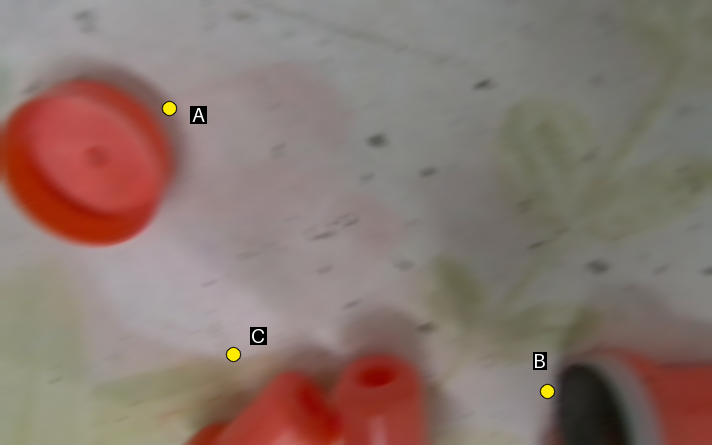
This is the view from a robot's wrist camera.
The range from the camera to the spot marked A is 96 millimetres.
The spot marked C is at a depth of 123 millimetres.
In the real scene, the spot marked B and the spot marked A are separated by 97 millimetres, point to point.
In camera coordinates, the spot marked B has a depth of 127 millimetres.
